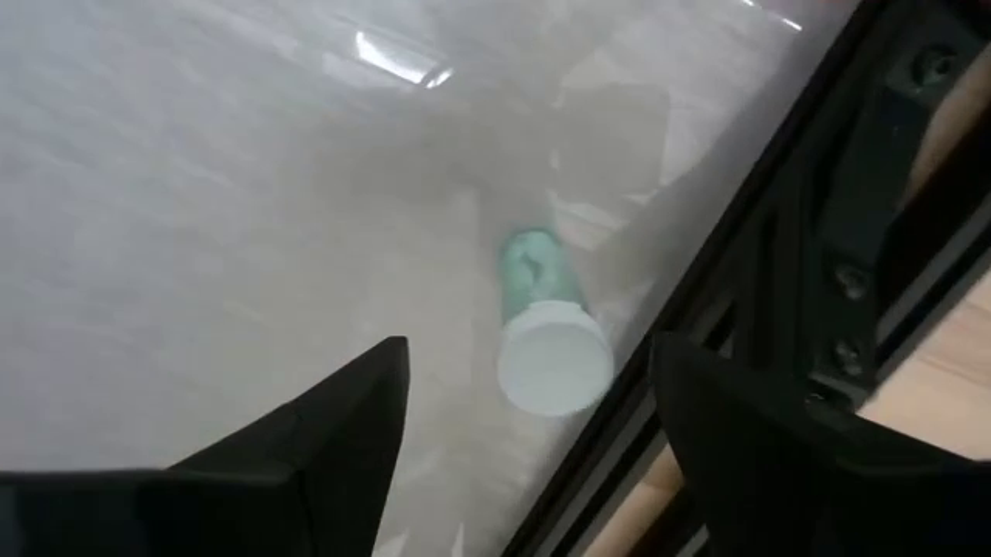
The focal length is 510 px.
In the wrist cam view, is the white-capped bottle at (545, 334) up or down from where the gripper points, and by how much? 0.8 cm up
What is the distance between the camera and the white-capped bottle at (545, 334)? 10.3 cm
